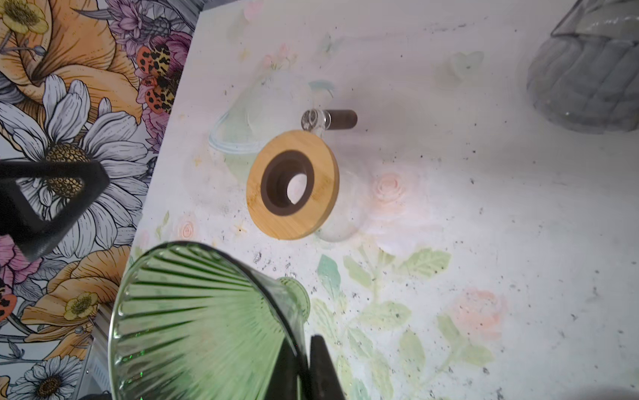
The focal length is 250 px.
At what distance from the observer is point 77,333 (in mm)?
540

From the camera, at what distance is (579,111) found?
0.23 metres

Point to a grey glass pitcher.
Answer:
(605,68)

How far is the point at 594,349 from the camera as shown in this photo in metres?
0.22

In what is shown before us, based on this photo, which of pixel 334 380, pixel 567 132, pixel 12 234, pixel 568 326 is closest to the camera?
pixel 334 380

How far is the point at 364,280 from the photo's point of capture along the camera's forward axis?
310 millimetres

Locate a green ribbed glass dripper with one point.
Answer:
[200, 326]

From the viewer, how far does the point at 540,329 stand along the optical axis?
0.23 m

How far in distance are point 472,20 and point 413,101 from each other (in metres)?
0.10

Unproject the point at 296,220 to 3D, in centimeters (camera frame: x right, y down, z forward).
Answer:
(-2.2, 1.8, 22.5)

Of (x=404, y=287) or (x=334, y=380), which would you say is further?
(x=404, y=287)

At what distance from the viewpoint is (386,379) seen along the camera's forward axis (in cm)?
27.9

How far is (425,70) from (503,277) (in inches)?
9.32

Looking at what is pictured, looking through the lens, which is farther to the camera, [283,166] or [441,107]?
[441,107]

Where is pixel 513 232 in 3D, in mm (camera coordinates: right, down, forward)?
(187, 30, 258)

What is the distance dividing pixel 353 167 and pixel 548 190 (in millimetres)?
196

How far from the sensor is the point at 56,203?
1.559 ft

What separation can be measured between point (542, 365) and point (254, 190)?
0.980 feet

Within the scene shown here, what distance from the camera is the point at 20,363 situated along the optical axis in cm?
46.4
